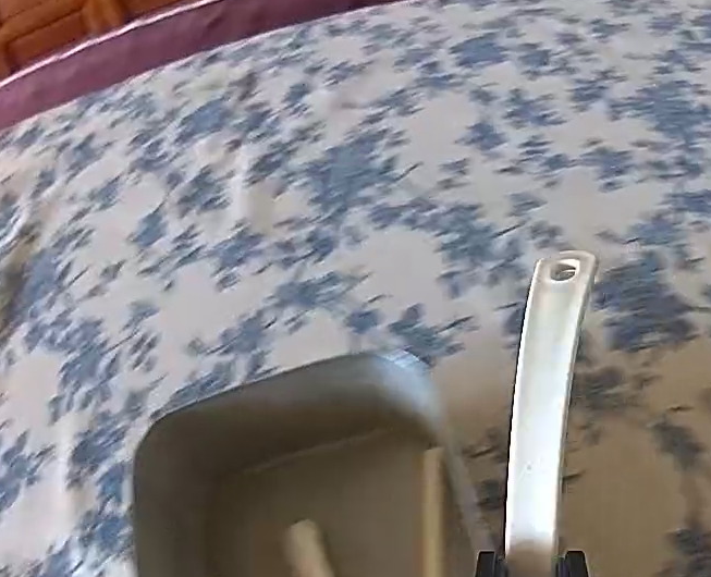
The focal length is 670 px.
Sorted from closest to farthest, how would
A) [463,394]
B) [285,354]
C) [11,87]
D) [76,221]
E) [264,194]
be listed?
[463,394], [285,354], [264,194], [76,221], [11,87]

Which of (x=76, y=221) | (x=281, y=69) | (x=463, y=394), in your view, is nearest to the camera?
(x=463, y=394)

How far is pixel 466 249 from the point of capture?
366 millimetres

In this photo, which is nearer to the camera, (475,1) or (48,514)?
(48,514)

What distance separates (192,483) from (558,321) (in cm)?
19.7

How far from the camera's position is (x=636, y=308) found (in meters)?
0.31

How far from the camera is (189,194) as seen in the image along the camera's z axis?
1.529ft

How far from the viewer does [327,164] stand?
452 millimetres

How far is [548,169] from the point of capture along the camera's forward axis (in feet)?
1.32

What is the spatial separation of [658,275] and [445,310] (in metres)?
0.11

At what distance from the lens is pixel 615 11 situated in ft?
1.86

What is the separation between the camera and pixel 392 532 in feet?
0.84

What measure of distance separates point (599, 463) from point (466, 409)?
0.06 meters

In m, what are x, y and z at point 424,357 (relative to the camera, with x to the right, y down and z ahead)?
(0.033, 0.033, 0.318)

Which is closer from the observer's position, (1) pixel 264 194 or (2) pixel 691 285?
(2) pixel 691 285

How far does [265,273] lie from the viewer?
38.6 cm

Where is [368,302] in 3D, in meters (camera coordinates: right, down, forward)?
(0.007, 0.007, 0.352)

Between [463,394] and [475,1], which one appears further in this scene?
[475,1]

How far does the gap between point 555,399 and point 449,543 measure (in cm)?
15.0

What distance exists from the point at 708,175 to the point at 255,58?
42.2 cm

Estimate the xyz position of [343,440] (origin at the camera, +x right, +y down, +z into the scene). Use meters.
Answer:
(-0.006, 0.065, 0.287)

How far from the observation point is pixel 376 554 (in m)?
0.25

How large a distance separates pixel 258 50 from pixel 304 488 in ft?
1.55
